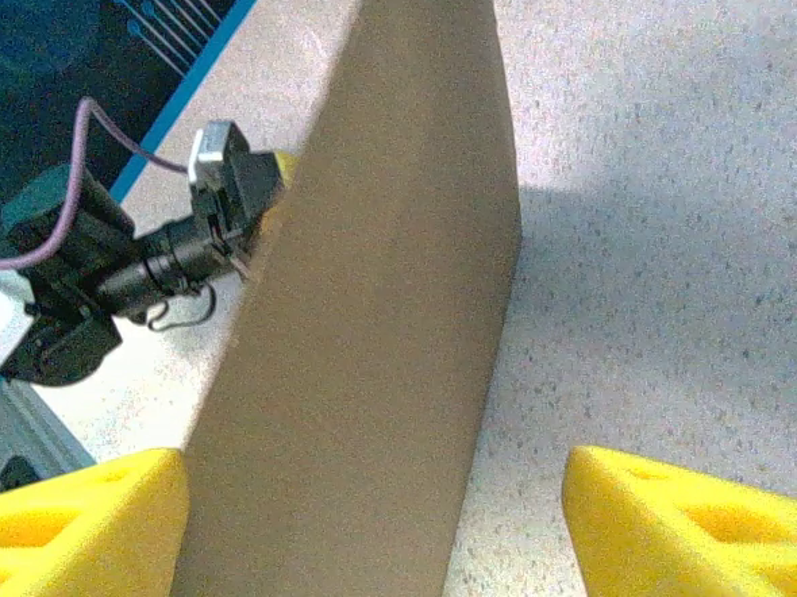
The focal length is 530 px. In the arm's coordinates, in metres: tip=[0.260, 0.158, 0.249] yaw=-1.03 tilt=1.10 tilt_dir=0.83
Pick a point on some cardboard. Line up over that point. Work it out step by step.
Cardboard: pixel (332, 445)
Going straight down, the gripper lands at: (600, 563)
Gap right in the image ≈ -0.034 m
Gap up in the image ≈ 0.018 m
Image right, in the arm's axes = (cos(yaw), sin(yaw)) = (cos(-1.03), sin(-1.03)) = (0.515, -0.857)
Image up, in the arm's axes = (-sin(yaw), cos(yaw)) = (0.857, 0.515)
Move = gap right × image right + gap up × image up = -0.034 × (0.515, -0.857) + 0.018 × (0.857, 0.515) = (-0.002, 0.038) m
Target = tip + move = (0.260, 0.158) + (-0.002, 0.038) = (0.258, 0.196) m
Distance to move = √((-0.002)² + 0.038²) = 0.038 m
Lined up before the move (within 0.02 m)? 0.038 ≥ 0.02, so no
